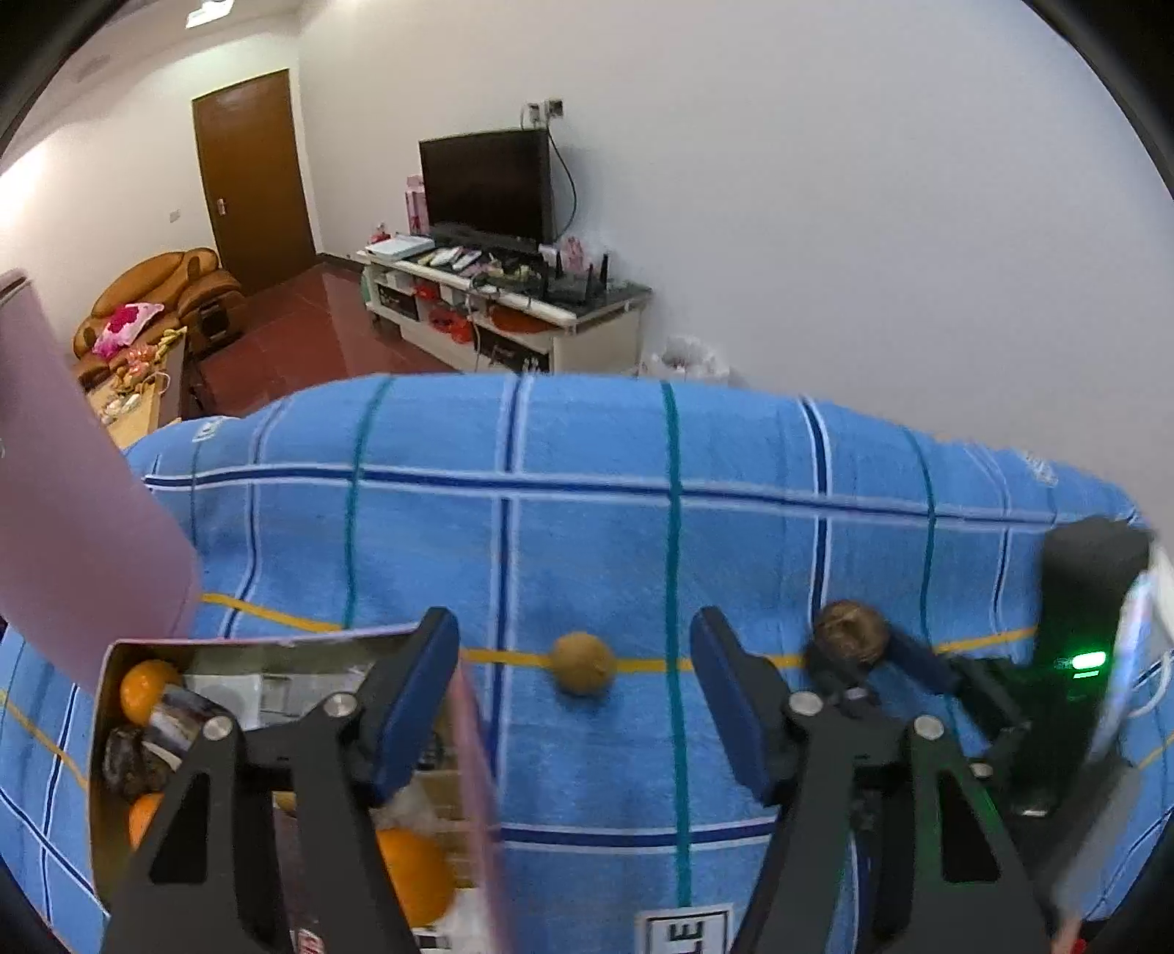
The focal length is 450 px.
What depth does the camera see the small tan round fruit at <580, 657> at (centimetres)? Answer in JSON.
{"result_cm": 17.6}
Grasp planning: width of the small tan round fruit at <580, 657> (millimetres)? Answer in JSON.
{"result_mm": 27}
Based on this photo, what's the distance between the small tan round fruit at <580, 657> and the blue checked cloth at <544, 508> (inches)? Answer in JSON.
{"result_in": 2.8}
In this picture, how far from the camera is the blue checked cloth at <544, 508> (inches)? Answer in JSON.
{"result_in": 8.2}
